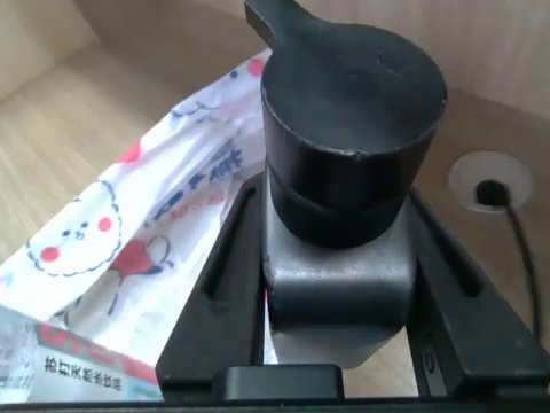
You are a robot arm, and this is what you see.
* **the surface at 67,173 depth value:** 406 mm
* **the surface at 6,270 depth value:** 265 mm
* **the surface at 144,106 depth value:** 452 mm
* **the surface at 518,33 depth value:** 260 mm
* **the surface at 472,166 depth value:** 286 mm
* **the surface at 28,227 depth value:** 369 mm
